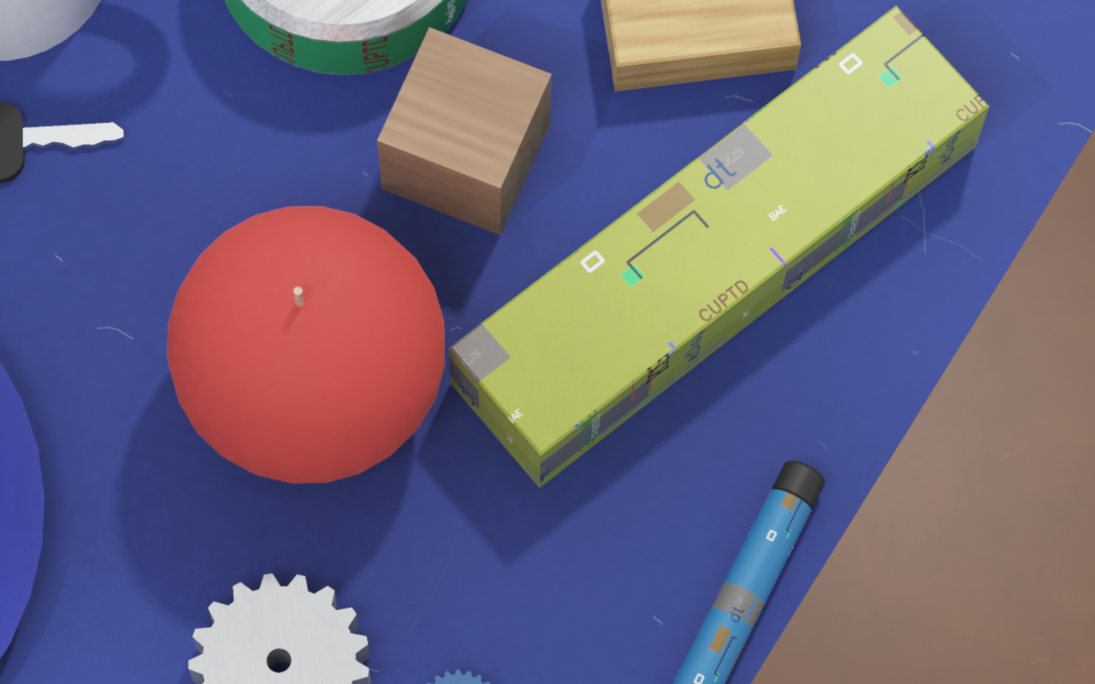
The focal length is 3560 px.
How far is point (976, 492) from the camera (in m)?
1.842
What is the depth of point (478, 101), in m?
1.097
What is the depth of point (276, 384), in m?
1.035
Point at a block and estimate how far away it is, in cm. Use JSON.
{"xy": [464, 131], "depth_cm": 109.3}
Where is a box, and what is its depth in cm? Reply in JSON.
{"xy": [716, 245], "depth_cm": 108.8}
